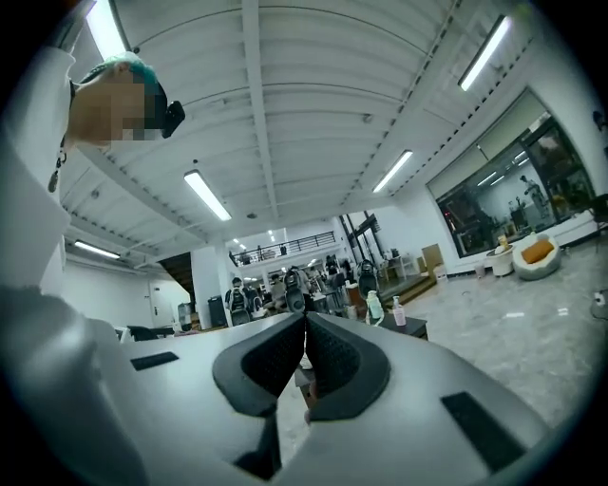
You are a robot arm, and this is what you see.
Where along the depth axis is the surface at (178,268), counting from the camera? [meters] 3.652 m
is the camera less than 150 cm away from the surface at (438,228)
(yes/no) No
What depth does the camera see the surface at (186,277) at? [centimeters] 395.1 cm
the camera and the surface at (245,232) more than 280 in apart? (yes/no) No
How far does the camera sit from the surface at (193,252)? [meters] 3.289 m
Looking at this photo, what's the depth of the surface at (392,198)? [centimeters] 413.9 cm
